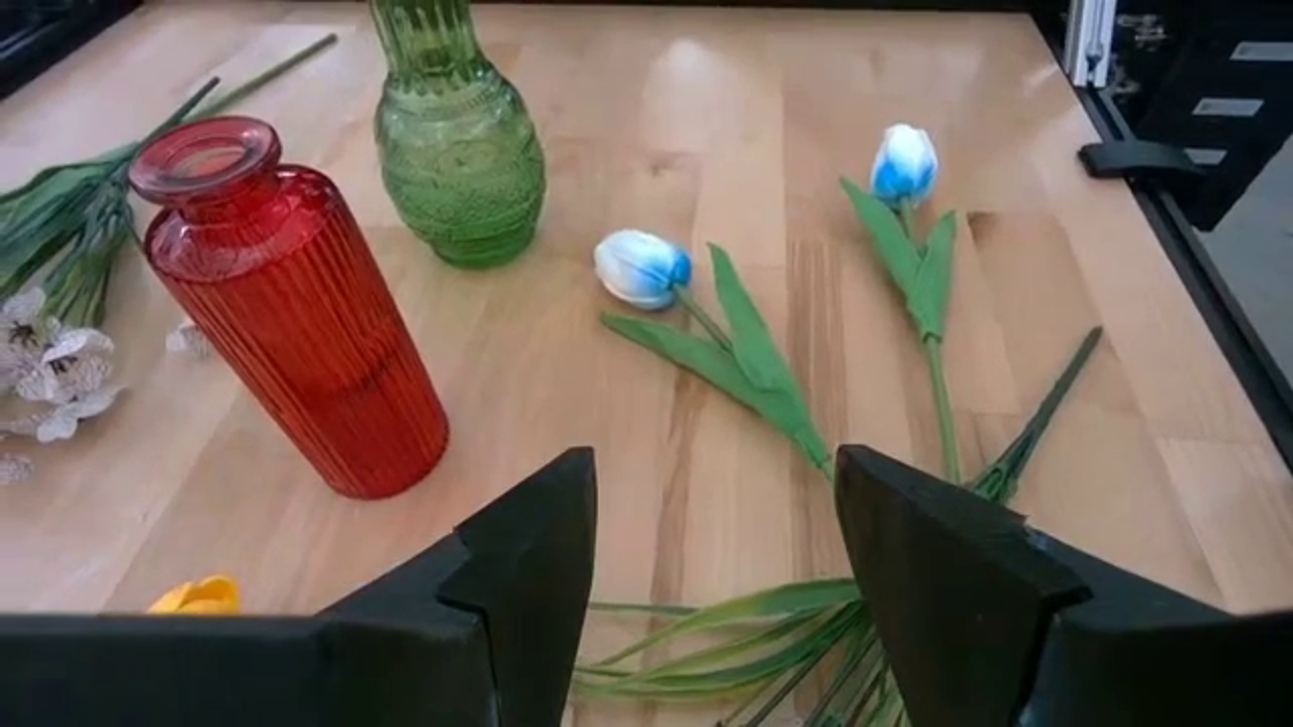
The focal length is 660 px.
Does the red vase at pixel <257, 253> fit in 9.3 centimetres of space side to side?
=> Yep
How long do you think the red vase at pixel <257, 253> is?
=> It's 13.6 centimetres long.
